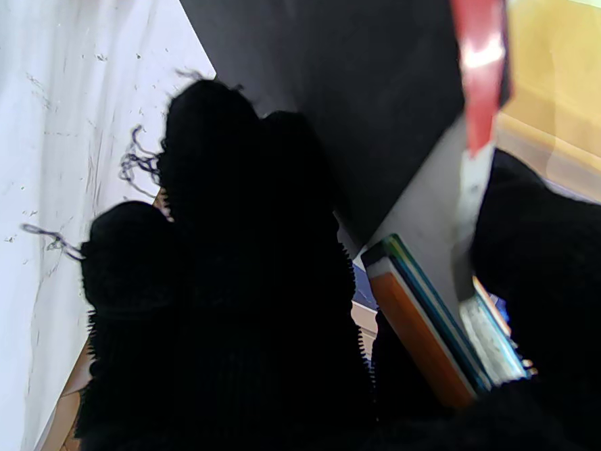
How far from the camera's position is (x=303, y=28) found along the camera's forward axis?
85 millimetres

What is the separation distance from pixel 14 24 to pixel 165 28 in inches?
5.75

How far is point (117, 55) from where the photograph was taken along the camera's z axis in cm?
28.5

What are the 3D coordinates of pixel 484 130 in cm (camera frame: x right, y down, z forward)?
(3.1, -1.6, 6.1)

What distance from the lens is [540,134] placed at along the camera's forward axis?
1.711 feet

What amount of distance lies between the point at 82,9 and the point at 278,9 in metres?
0.213

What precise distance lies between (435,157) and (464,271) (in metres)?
0.027

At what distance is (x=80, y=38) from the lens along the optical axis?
24.6 cm

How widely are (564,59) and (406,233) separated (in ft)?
2.043

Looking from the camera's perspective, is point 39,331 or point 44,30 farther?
point 39,331

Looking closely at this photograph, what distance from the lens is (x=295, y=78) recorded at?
0.324ft

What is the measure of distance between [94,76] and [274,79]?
225 millimetres

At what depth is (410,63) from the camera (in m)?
0.063

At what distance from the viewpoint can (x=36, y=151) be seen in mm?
253

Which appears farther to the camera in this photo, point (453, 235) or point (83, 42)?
point (83, 42)

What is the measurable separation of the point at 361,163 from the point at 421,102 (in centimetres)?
2.5

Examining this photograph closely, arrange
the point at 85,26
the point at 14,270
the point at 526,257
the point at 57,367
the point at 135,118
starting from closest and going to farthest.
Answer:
the point at 526,257
the point at 85,26
the point at 14,270
the point at 135,118
the point at 57,367

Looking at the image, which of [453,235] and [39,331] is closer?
[453,235]

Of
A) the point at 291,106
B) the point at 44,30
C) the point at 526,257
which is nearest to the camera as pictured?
the point at 526,257

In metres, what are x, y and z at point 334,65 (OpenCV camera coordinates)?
(0.008, -0.035, 0.081)

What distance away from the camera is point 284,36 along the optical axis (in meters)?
0.094

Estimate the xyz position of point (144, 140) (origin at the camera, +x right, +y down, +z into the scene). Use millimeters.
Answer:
(-153, -84, 376)

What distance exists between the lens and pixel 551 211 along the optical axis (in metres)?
0.065
